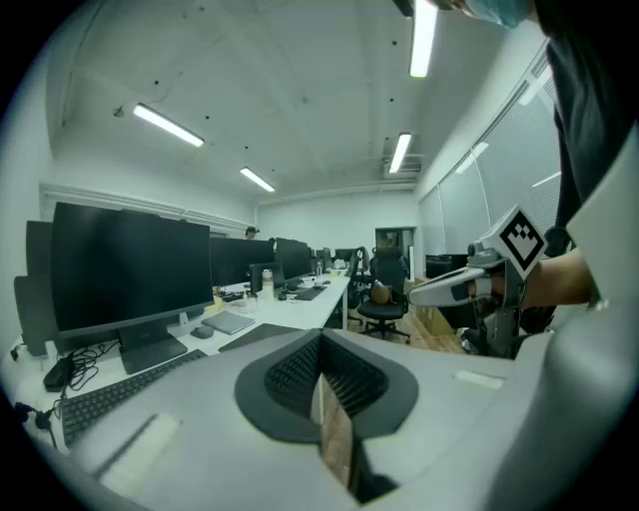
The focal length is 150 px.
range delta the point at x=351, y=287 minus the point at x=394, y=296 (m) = 0.32
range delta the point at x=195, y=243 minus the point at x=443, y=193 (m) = -1.74
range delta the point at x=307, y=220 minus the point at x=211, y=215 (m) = 1.34
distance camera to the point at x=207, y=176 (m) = 2.98
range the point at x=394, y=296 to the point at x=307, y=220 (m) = 3.49
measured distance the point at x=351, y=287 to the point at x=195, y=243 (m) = 1.84
